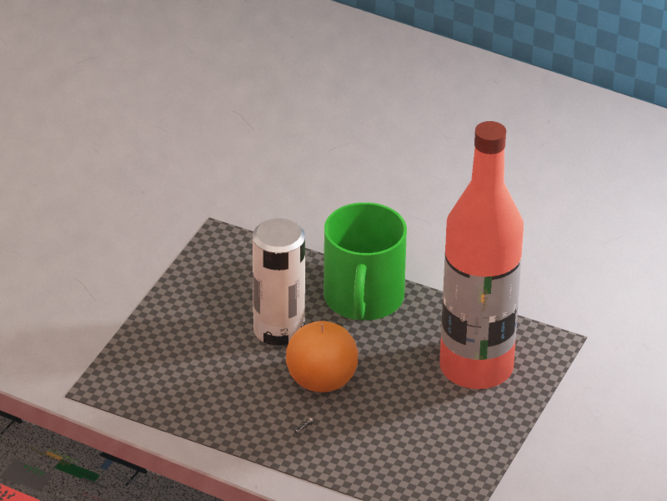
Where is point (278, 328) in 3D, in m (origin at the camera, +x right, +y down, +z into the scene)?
(-0.056, 0.080, 2.819)

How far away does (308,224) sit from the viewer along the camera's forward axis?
2.995 metres

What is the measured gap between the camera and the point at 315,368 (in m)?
2.745

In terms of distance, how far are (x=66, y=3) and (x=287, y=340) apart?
0.672 meters

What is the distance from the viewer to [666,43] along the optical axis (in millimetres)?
3117

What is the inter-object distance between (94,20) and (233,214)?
0.401m

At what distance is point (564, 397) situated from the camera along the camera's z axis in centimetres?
278.9

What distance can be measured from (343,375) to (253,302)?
13.4 cm

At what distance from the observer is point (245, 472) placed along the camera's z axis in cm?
270.2

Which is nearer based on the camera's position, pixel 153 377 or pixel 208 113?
pixel 153 377

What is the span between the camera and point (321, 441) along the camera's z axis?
2.734m

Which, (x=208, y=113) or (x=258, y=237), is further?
(x=208, y=113)

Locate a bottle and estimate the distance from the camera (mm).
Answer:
[482,271], 2694 mm

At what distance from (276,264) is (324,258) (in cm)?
11.1

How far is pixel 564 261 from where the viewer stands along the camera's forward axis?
295.1cm

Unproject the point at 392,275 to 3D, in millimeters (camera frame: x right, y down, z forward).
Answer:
(61, 25, 2846)

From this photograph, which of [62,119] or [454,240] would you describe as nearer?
[454,240]

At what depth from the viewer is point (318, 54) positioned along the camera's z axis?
10.609ft
